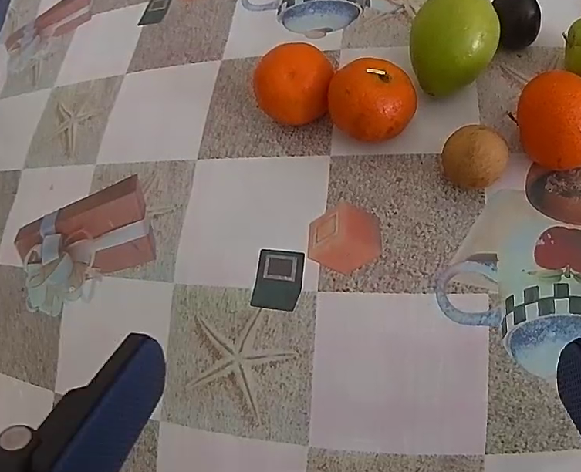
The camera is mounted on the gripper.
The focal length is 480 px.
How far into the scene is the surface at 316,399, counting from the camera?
6.9 in
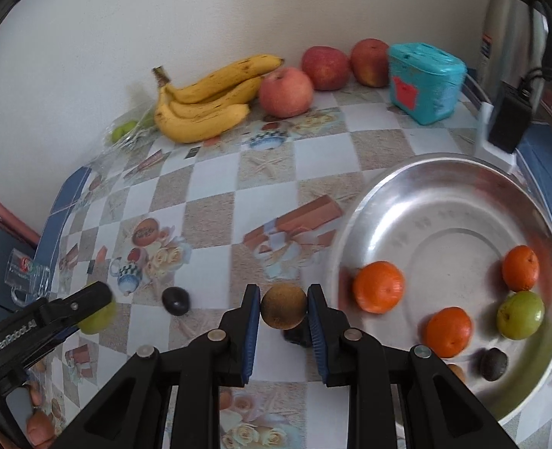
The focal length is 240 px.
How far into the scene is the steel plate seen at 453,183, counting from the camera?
6.6 in
